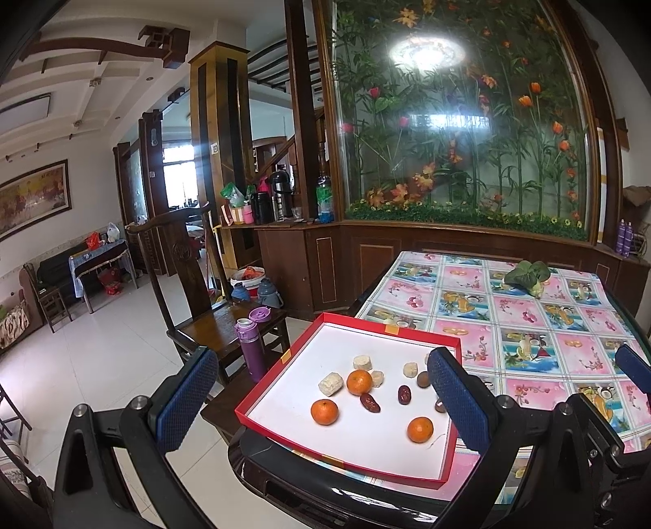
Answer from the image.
**Question:** How far does the spot at 398,252 lie from the point of view of this shot?
(1) 12.22 meters
(2) 6.05 meters
(3) 3.00 meters
(4) 1.48 meters
**Answer:** (4) 1.48 meters

**Question:** Which is more close to camera, the spot at 479,129 or the spot at 265,169?
(1) the spot at 479,129
(2) the spot at 265,169
**Answer:** (1) the spot at 479,129

**Question:** The spot at 125,400 and the spot at 245,147: which of them is farther from the lens?
(1) the spot at 125,400
(2) the spot at 245,147
**Answer:** (2) the spot at 245,147

**Question:** what depth is the spot at 364,322 at
(1) 0.43 meters
(2) 0.21 meters
(3) 0.10 meters
**Answer:** (1) 0.43 meters

**Question:** What is the distance between the camera and the spot at 223,243?
(1) 1.25 meters
(2) 2.06 meters
**Answer:** (2) 2.06 meters

